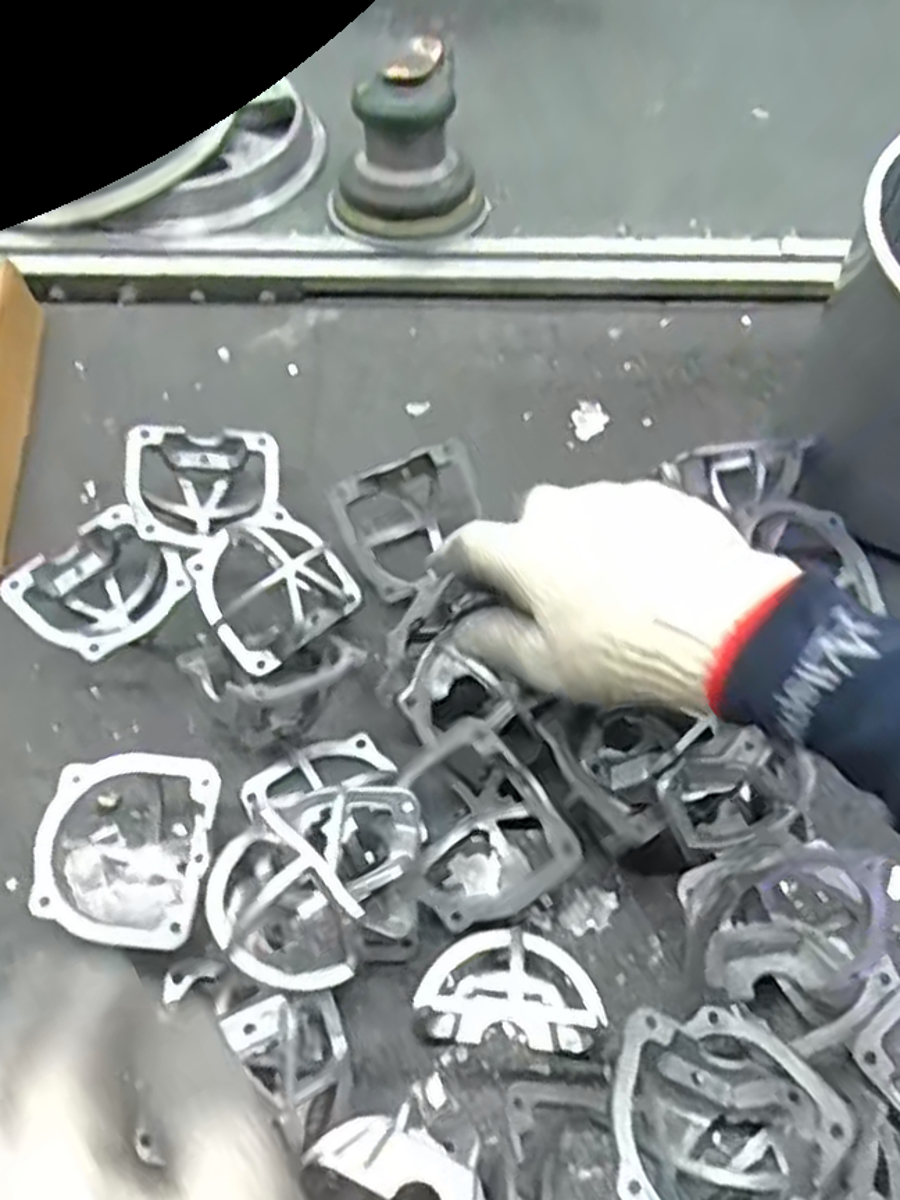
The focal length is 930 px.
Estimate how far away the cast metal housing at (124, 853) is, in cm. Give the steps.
Opposite edges: (128, 752), (128, 950)
Physical size ≈ 9.7 cm
Size in the image = 950 - 752 = 198 px
Distance from the camera = focal length · physical size / size in the image = 930 · 9.7 / 198 = 45.6 cm
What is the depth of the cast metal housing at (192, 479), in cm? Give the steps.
Opposite edges: (123, 486), (279, 486)
Physical size ≈ 9.2 cm
Size in the image = 279 - 123 = 156 px
Distance from the camera = focal length · physical size / size in the image = 930 · 9.2 / 156 = 54.8 cm
